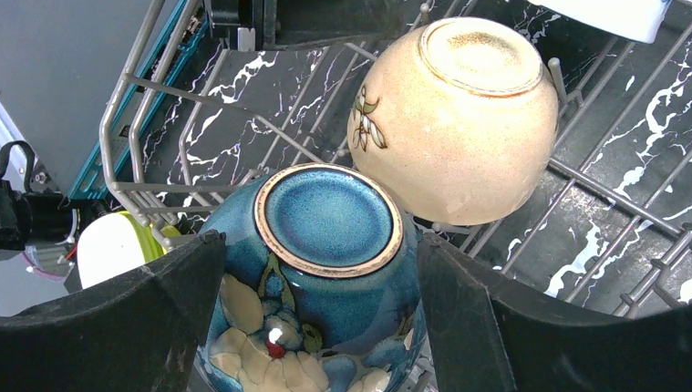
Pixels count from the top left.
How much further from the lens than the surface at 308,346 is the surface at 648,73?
Roughly 11.4 cm

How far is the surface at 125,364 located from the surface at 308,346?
Roughly 7.3 cm

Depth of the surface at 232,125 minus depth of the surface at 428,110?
Roughly 20.6 cm

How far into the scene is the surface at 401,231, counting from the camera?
Roughly 16.5 cm

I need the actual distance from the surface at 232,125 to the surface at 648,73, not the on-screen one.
Roughly 33.5 cm

